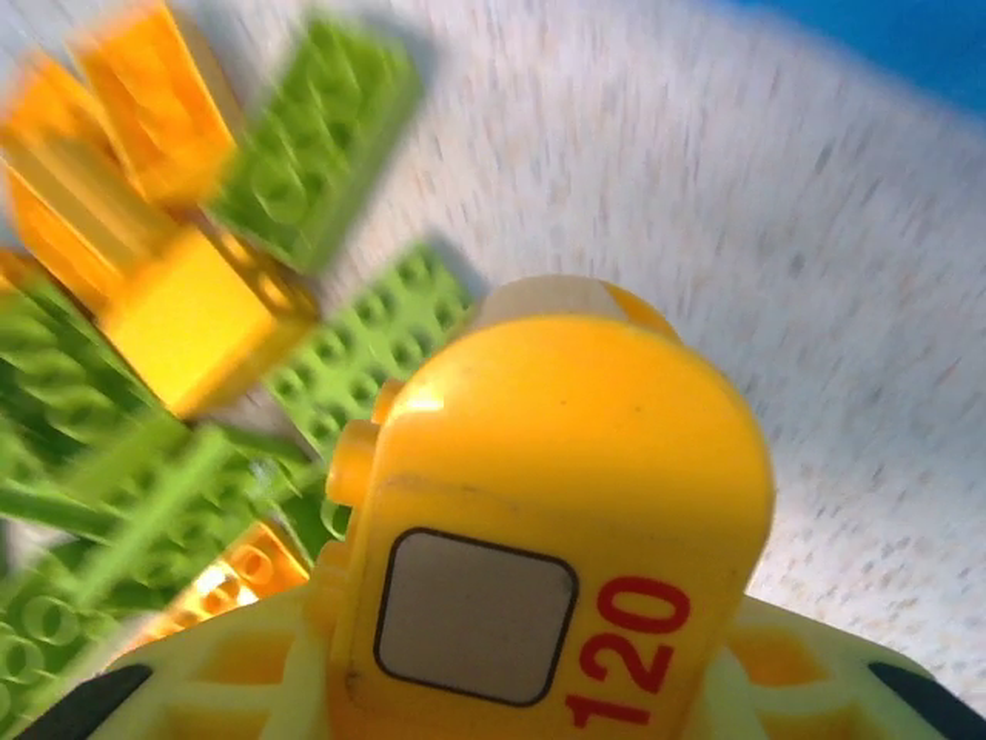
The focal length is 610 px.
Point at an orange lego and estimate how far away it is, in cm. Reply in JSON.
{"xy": [159, 84], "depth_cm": 16.7}
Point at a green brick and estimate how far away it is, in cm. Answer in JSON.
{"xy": [201, 494], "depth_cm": 16.7}
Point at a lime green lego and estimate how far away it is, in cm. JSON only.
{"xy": [305, 162], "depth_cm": 16.2}
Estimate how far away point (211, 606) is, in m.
0.17
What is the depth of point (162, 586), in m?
0.17
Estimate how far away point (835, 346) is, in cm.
16.7
